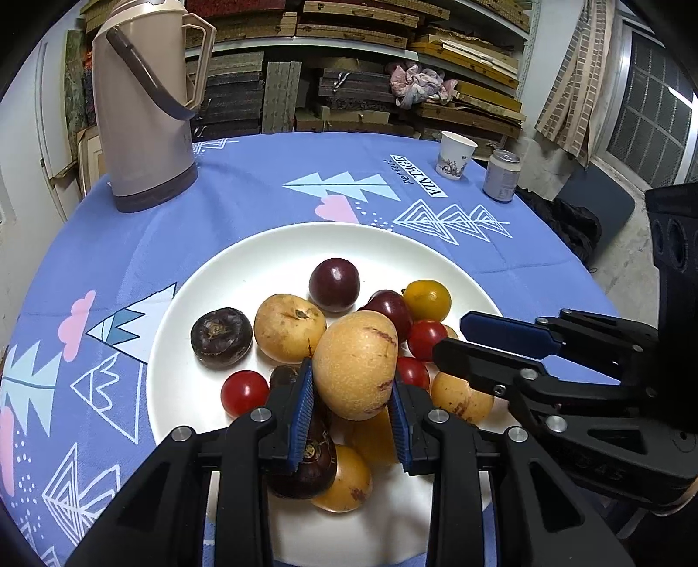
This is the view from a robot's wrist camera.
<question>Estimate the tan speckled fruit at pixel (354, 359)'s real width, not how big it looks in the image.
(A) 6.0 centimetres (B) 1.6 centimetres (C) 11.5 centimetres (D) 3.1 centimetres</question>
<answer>D</answer>
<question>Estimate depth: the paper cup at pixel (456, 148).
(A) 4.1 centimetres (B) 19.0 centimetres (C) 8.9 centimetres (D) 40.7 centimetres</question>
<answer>D</answer>
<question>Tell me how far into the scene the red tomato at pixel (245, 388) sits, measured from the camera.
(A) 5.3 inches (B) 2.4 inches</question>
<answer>A</answer>
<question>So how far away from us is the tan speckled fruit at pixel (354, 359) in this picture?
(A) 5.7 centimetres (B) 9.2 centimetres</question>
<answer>B</answer>
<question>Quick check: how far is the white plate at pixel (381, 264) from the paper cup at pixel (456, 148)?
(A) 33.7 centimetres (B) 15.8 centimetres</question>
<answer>A</answer>
